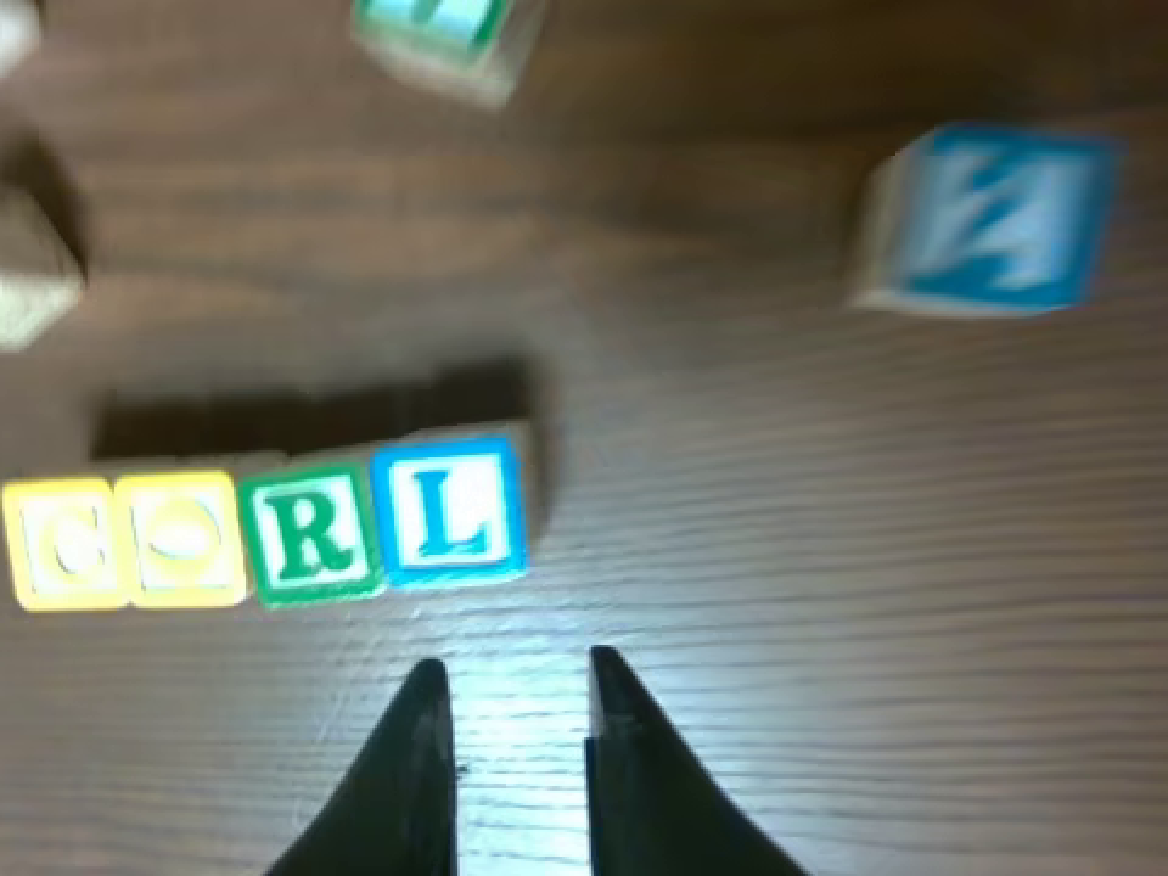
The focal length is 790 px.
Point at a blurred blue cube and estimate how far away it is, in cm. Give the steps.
Location: (989, 217)
Edges: (977, 315), (997, 126)
Apparent size = √((997 - 977)² + (315 - 126)²) = 190 px
True size ≈ 3.3 cm
Depth = focal length × true size / apparent size = 790 × 3.3 / 190 = 13.7 cm
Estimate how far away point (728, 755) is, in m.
0.191
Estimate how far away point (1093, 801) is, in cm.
17.7
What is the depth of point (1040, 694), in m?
0.176
